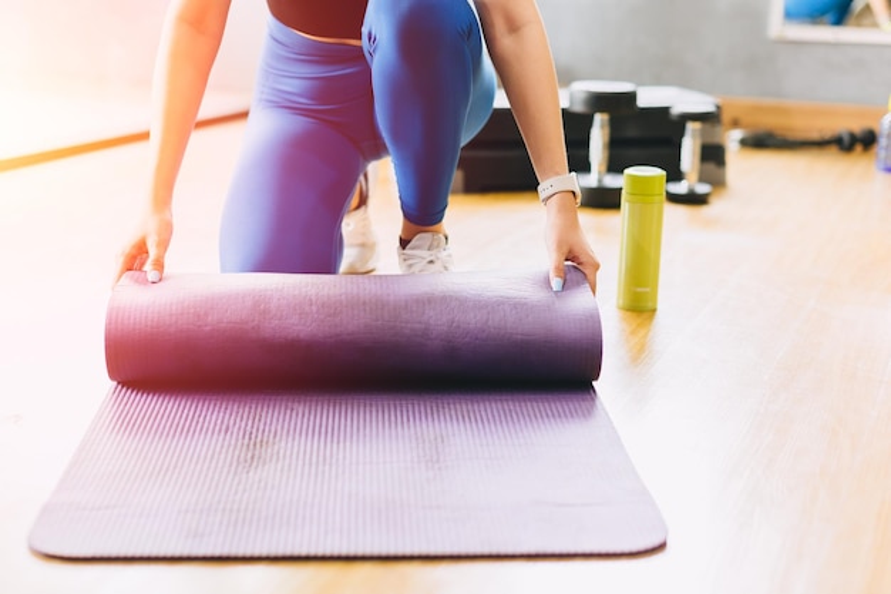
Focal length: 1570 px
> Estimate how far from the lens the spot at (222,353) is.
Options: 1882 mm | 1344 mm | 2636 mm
1882 mm
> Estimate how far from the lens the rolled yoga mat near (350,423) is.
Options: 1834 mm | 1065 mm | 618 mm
1834 mm
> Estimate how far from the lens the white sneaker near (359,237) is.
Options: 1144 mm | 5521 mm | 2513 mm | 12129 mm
2513 mm
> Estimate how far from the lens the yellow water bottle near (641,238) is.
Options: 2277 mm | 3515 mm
2277 mm
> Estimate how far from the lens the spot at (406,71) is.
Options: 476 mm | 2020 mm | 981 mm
2020 mm
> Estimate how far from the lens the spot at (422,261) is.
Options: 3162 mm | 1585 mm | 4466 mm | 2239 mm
2239 mm
